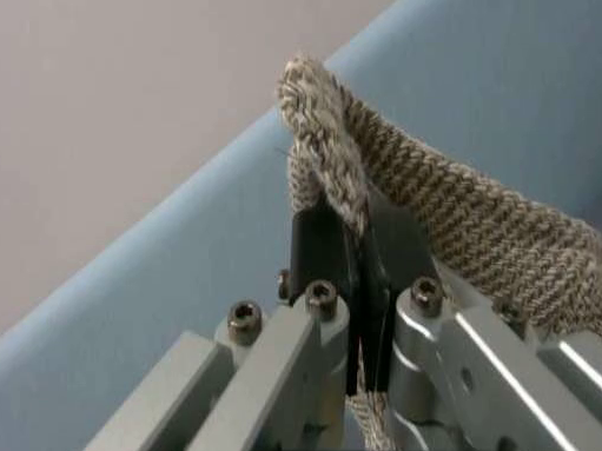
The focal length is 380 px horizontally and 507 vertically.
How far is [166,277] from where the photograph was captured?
56.2 centimetres

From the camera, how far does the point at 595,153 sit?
56.9cm

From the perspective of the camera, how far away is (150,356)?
565 mm

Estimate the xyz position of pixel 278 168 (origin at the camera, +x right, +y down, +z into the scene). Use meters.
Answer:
(-0.033, -0.062, 0.559)

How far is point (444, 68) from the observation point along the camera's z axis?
553 mm

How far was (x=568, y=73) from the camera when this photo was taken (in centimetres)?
55.9

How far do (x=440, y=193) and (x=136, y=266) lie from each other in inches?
20.28

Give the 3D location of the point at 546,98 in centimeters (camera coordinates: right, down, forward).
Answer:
(37.0, -14.4, 56.1)

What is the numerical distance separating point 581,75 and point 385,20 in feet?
0.995

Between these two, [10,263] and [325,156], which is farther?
[10,263]

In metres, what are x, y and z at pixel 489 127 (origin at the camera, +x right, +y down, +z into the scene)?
(0.282, -0.110, 0.560)

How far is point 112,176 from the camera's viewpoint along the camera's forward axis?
668 mm

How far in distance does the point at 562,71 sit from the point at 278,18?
45.9 centimetres

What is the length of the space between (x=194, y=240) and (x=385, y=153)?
461 millimetres

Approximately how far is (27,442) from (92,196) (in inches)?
11.60

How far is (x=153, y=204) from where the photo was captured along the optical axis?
67.7 cm

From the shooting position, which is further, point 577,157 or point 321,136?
point 577,157

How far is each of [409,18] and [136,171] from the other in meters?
0.492

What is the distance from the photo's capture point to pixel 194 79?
2.176 ft

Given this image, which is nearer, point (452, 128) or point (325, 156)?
point (325, 156)

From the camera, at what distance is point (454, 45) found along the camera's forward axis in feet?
1.809
